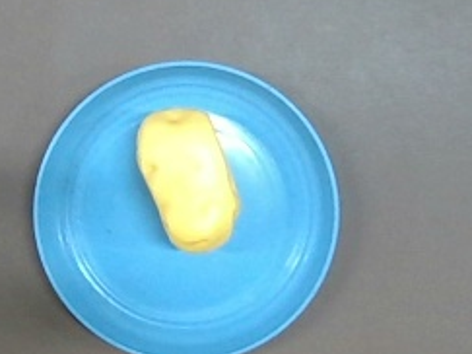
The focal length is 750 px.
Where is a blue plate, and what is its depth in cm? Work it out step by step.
Pixel: (169, 304)
Endpoints: (33, 212), (338, 212)
Span in pixels = 338 - 33 = 305 px
Real span ≈ 19.9 cm
Depth = focal length × real span / span in pixels = 750 × 19.9 / 305 = 48.9 cm
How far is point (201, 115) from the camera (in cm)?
46.8
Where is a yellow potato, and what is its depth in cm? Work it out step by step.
Pixel: (183, 166)
Endpoints: (161, 112), (218, 248)
Span in pixels = √((218 - 161)² + (248 - 112)²) = 147 px
Real span ≈ 9.1 cm
Depth = focal length × real span / span in pixels = 750 × 9.1 / 147 = 46.4 cm
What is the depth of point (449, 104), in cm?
49.8
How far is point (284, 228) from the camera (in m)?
0.50
